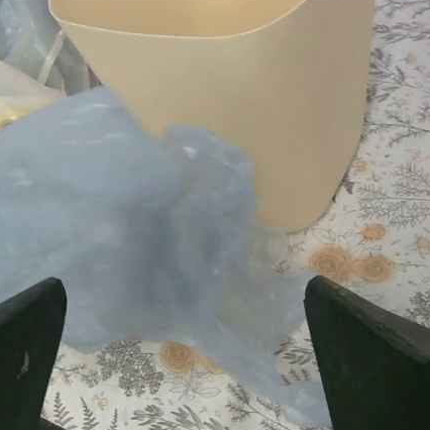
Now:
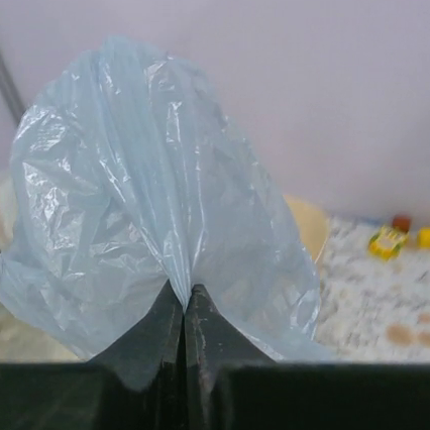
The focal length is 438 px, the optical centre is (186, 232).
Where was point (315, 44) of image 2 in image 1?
out of view
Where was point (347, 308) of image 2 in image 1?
[418, 74]
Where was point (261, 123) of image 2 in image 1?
out of view
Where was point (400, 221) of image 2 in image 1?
out of view
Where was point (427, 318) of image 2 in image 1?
out of view
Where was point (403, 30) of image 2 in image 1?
out of view
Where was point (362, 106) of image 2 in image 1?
out of view
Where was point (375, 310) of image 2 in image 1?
out of view
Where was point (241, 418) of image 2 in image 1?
on the gripper
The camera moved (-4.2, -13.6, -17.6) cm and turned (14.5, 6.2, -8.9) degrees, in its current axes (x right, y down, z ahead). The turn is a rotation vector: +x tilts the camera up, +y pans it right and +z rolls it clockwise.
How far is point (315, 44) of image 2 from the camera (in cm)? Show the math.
Match in image 1: out of view, so can't triangulate
Depth by eye ≈ 66.9 cm
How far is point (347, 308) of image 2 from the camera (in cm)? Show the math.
Match in image 1: (418, 74)
Lens distortion: small
Corrected for the turn = (418, 74) rotated by (-14.5, -6.2, 8.9) degrees = (363, 226)
Disparity in y = 226 − 308 = -82 px
Pixels from centre = 226 − 232 = -6 px
Depth = (focal length × move down − pixels from centre × move ahead) ÷ disparity = (438 × (-13.6) − (-6) × (-17.6)) ÷ (-82) = (-5956.8 − 105.6) ÷ (-82) = -6062.4 ÷ (-82) = 73.9 cm
